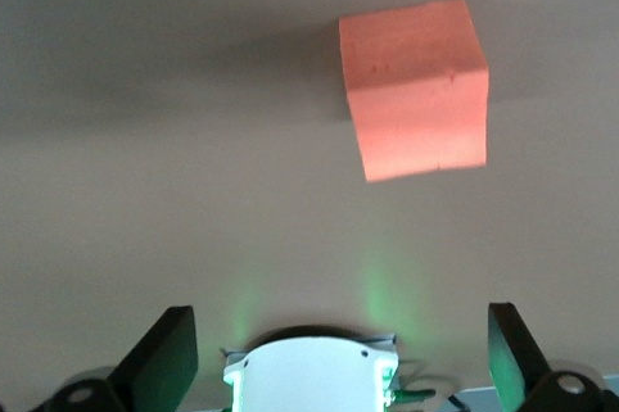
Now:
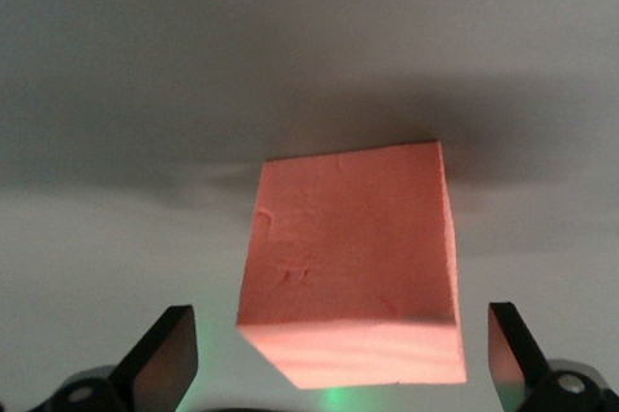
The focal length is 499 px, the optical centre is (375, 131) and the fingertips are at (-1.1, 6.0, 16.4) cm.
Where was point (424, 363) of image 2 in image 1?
[460, 135]
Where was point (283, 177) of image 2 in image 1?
[356, 24]
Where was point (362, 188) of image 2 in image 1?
[413, 23]
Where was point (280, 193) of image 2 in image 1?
[357, 32]
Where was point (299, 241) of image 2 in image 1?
[378, 52]
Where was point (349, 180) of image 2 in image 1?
[404, 20]
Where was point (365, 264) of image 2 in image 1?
[423, 56]
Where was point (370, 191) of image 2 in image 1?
[419, 24]
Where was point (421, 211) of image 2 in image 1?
[455, 24]
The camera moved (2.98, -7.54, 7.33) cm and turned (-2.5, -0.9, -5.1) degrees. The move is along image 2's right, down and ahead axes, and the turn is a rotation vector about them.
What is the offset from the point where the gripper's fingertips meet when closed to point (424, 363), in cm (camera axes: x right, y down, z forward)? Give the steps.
Match in image 1: (460, 135)
Lens distortion: small
Without the rotation = (460, 135) rotated by (2.5, 0.9, 5.1) degrees = (468, 121)
Shift in y = 121 − 363 = -242 px
Pixels from centre = 121 − 131 = -10 px
Depth = (focal length × move down − pixels from centre × move ahead) / shift = (499 × (-7.54) − (-10) × 7.33) / (-242) = (-3762.46 − (-73.3)) / (-242) = -3689.16 / (-242) = 15.2 cm
Right of the camera = (x − centre x) × depth / focal length = (424 − 375) × 15.2 / 499 = 1.5 cm
Down from the camera = (y − centre y) × depth / focal length = (363 − 131) × 15.2 / 499 = 7.1 cm
Offset = (right, down, depth) − fingertips = (1.5, 7.1, 15.2) − (-1.1, 6.0, 16.4) = (2.6, 1.1, -1.2) cm
Between the fingers? maybe
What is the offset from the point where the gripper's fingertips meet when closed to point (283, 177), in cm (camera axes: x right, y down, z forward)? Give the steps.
Match in image 1: (356, 24)
Lens distortion: small
Without the rotation = (356, 24) rotated by (2.5, 0.9, 5.1) degrees = (374, 0)
Shift in y = 0 − 177 = -177 px
Pixels from centre = 0 − 131 = -131 px
Depth = (focal length × move down − pixels from centre × move ahead) / shift = (499 × (-7.54) − (-131) × 7.33) / (-177) = (-3762.46 − (-960.23)) / (-177) = -2802.23 / (-177) = 15.8 cm
Right of the camera = (x − centre x) × depth / focal length = (283 − 375) × 15.8 / 499 = -2.9 cm
Down from the camera = (y − centre y) × depth / focal length = (177 − 131) × 15.8 / 499 = 1.5 cm
Offset = (right, down, depth) − fingertips = (-2.9, 1.5, 15.8) − (-1.1, 6.0, 16.4) = (-1.8, -4.5, -0.6) cm
Between the fingers? no
